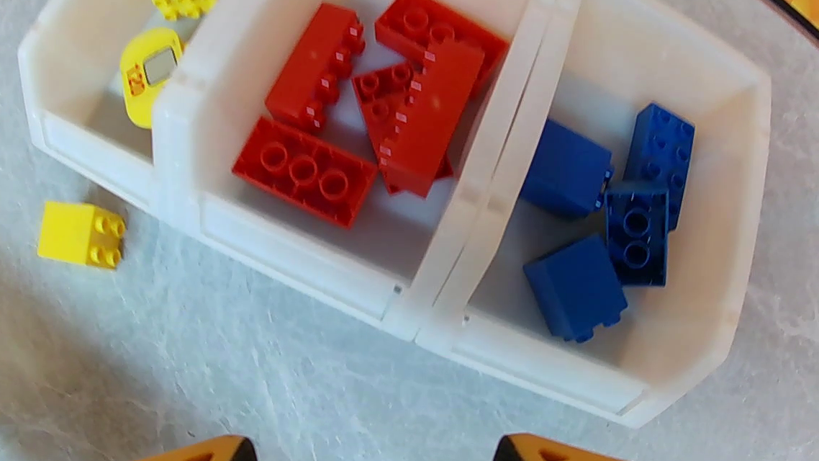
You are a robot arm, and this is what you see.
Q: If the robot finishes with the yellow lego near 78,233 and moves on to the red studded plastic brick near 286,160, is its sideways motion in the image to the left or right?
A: Right
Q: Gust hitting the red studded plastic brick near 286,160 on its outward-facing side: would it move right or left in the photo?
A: Right
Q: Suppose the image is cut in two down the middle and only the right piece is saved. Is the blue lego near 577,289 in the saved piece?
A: Yes
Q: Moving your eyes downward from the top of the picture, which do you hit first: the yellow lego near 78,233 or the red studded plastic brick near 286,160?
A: The red studded plastic brick
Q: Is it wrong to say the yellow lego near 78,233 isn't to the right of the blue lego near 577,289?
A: No
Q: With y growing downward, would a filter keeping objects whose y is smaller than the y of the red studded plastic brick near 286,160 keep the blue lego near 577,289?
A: No
